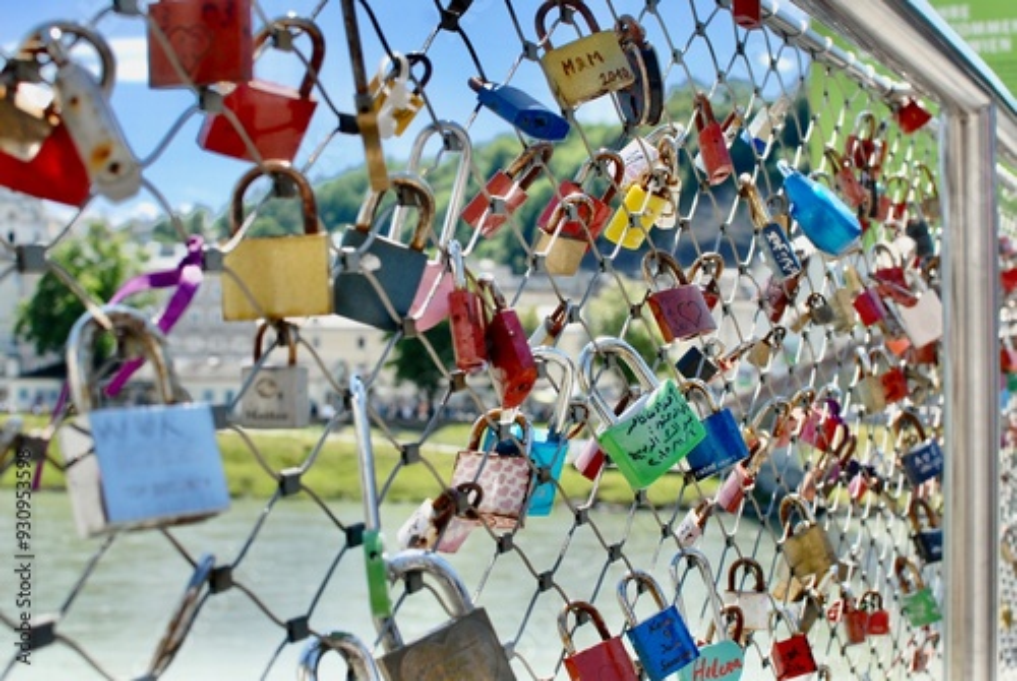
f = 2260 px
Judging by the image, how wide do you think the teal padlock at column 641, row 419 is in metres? 0.045 meters.
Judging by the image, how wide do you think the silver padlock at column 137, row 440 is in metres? 0.050 meters.
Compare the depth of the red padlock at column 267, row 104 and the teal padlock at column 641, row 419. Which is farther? The teal padlock.
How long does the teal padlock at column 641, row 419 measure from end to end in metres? 0.069 meters.
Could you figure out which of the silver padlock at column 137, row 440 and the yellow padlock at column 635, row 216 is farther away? The yellow padlock.
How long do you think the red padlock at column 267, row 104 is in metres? 0.058 meters.
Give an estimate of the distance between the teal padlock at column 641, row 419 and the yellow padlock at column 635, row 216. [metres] 0.126 meters.
